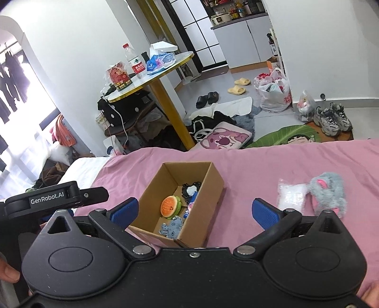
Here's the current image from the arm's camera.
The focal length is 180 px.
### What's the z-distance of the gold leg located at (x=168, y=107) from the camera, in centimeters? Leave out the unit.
105.8

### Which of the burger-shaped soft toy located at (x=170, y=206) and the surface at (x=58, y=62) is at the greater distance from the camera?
surface at (x=58, y=62)

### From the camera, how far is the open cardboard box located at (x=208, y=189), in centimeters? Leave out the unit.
36.4

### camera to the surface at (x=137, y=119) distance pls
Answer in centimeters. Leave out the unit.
127.3

